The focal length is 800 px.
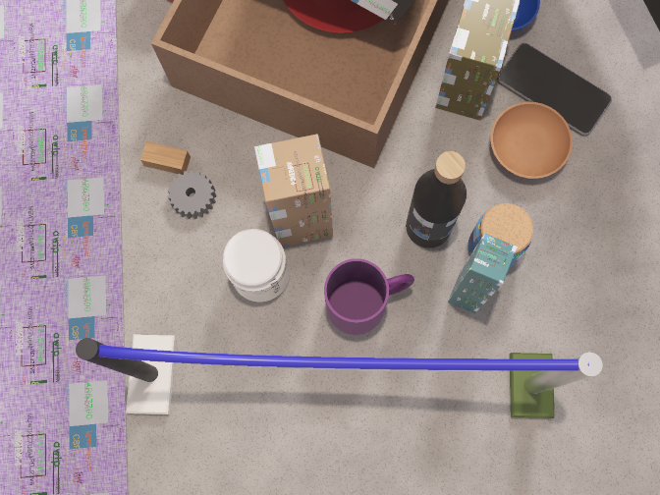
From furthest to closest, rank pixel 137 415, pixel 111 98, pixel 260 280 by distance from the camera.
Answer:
1. pixel 111 98
2. pixel 137 415
3. pixel 260 280

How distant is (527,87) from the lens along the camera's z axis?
108.3 cm

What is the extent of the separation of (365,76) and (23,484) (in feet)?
3.635

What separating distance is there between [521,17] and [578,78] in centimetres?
11.9

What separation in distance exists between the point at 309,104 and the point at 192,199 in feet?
0.668

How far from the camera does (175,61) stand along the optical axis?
3.308 feet

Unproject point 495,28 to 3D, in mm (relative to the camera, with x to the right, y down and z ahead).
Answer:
(196, -259, 944)

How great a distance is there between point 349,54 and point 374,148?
181mm

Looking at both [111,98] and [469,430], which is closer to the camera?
[469,430]

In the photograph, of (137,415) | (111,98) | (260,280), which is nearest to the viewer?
(260,280)

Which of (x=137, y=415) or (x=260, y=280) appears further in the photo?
(x=137, y=415)

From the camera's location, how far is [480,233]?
950 millimetres

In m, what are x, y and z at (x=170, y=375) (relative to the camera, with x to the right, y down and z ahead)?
(-0.196, 0.158, 0.992)

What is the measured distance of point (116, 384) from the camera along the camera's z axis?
167.2 cm

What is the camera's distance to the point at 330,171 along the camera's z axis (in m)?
1.068

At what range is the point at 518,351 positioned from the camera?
100.4 centimetres

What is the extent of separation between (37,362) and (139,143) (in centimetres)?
79.6

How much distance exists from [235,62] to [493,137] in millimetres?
367

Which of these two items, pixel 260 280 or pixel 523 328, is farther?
pixel 523 328

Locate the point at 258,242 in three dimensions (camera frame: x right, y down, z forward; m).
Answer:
(-0.084, -0.006, 0.945)

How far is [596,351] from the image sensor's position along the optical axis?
1.002 meters

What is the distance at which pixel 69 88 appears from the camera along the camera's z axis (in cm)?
183.9

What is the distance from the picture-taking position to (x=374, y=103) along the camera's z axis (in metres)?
1.087
